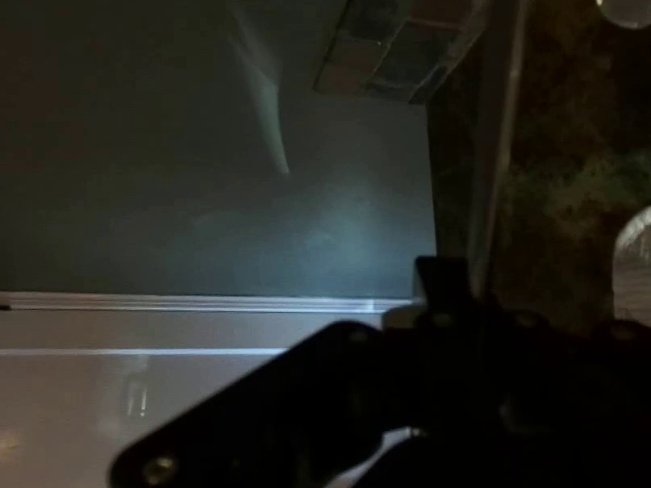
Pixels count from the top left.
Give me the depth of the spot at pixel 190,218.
95.8 cm
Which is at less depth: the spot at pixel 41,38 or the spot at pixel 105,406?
The spot at pixel 41,38
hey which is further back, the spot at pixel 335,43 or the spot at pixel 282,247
The spot at pixel 282,247
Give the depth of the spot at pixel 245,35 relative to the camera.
47.9 cm
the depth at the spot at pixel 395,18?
44.6 cm
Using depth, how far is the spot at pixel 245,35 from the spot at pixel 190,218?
51.9 cm
